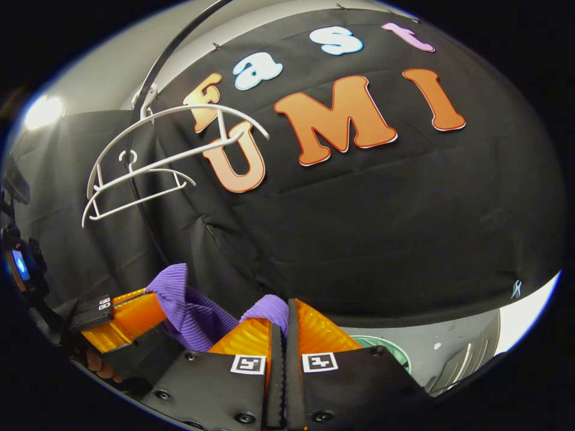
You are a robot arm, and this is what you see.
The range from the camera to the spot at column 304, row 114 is 0.624 m.
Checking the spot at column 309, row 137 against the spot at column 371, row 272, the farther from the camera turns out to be the spot at column 371, row 272.
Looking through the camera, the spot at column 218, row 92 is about 0.702 m away.
